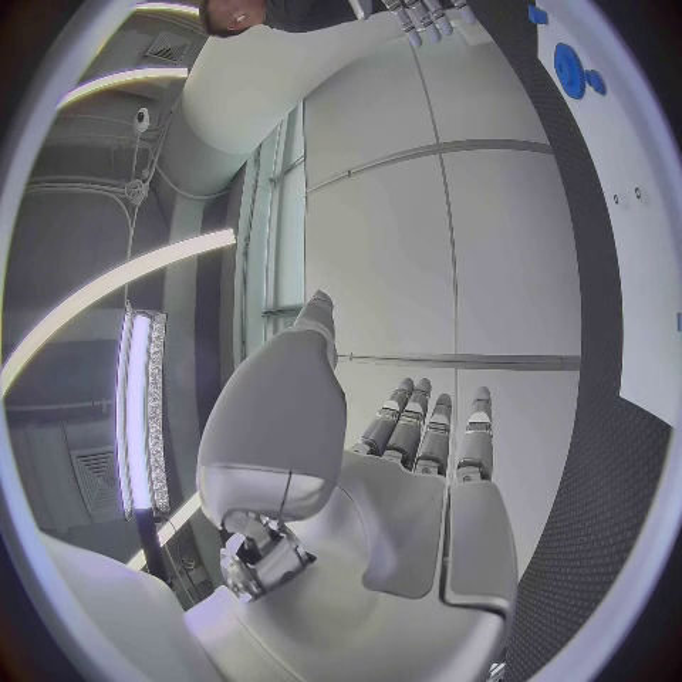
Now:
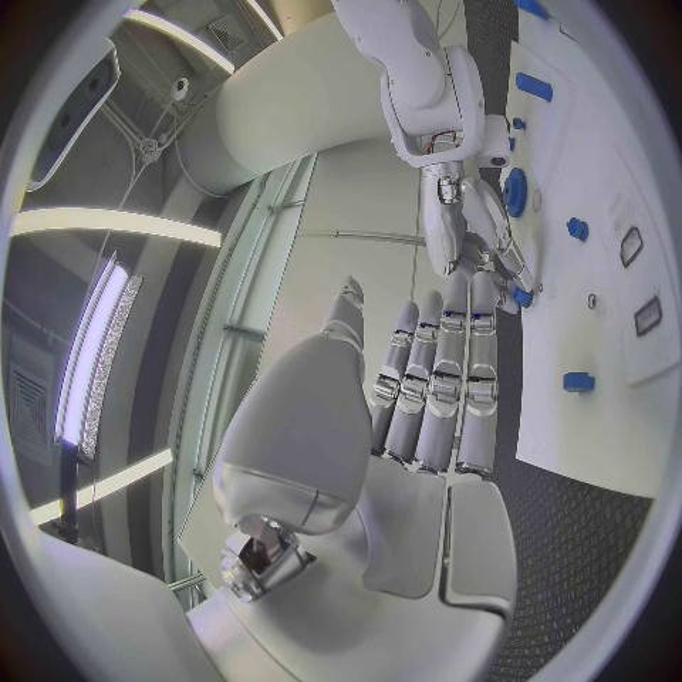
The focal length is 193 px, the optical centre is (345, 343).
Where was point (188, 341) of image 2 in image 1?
[232, 343]
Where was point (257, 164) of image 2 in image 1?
[245, 143]
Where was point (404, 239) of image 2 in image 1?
[424, 151]
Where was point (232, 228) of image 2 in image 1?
[241, 218]
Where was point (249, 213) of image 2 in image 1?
[253, 195]
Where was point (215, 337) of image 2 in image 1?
[256, 327]
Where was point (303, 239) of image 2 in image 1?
[315, 194]
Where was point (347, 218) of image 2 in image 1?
[355, 152]
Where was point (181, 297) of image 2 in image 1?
[213, 306]
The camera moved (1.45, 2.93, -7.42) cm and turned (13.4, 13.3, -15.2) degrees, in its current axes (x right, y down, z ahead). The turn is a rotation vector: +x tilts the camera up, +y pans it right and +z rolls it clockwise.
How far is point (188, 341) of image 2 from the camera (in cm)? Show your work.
Match in image 1: (232, 343)
Lens distortion: too large to triangulate
Estimated depth ≈ 134.6 cm
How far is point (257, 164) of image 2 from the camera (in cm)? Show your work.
Match in image 1: (245, 143)
Lens distortion: too large to triangulate
Estimated depth ≈ 138.3 cm
